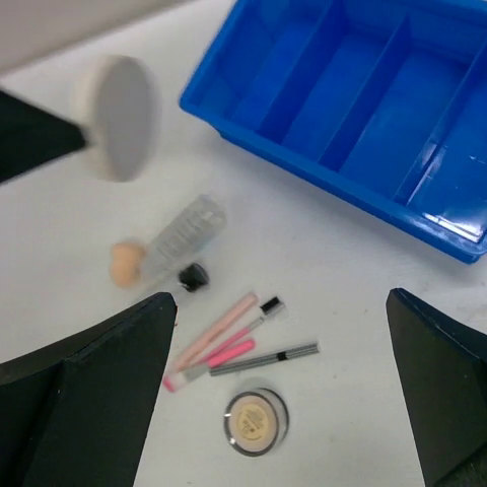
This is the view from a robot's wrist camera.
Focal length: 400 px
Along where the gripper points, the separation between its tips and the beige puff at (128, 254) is 22.5 centimeters.
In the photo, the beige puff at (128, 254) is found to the left of the gripper.
